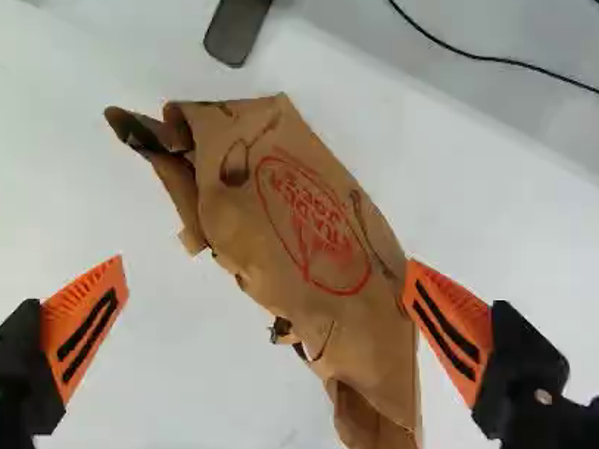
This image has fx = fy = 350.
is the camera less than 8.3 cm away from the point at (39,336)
no
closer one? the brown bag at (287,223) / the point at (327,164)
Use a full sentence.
Comparing the brown bag at (287,223) with the point at (327,164), the nearer to the camera is the brown bag at (287,223).
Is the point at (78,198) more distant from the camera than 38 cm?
yes
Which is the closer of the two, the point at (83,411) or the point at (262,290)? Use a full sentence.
Looking at the point at (83,411) and the point at (262,290), what sits nearer the lens is the point at (262,290).
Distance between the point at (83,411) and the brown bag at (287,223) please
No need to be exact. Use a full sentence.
In the real scene, the point at (83,411) and the brown bag at (287,223) are separated by 56 cm, point to point.
